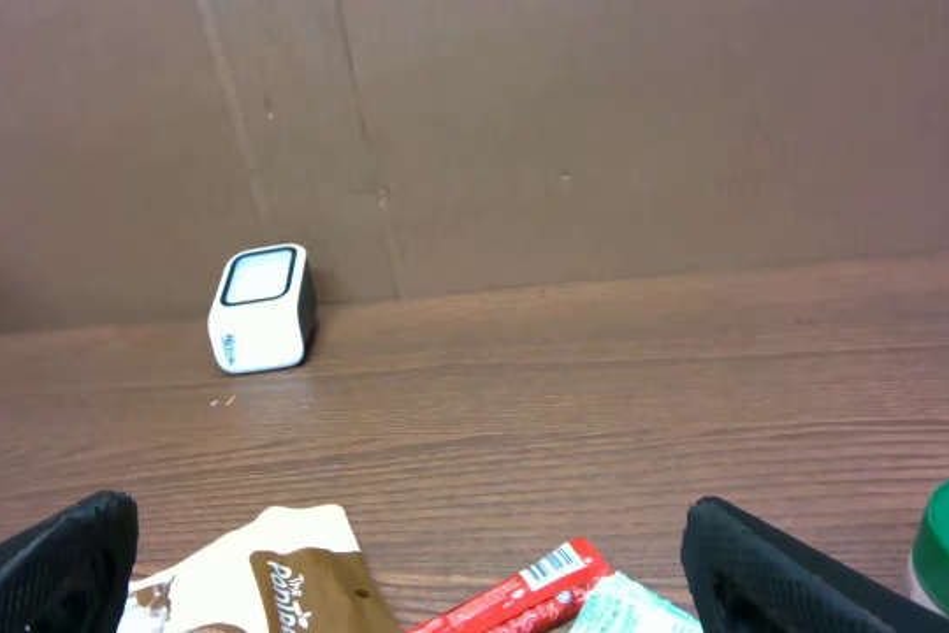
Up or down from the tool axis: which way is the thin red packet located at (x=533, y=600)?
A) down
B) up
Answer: A
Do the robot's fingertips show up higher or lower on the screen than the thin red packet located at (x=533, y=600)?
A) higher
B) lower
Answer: A
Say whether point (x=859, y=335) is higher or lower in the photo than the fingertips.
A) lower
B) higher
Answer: B
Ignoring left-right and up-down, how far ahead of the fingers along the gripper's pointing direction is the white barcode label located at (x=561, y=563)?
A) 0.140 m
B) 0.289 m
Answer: A
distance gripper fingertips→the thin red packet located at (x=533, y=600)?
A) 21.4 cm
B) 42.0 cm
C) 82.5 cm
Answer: A
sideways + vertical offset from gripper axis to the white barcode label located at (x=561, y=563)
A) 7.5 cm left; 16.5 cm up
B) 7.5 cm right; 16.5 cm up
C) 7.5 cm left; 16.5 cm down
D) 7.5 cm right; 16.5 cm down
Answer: D
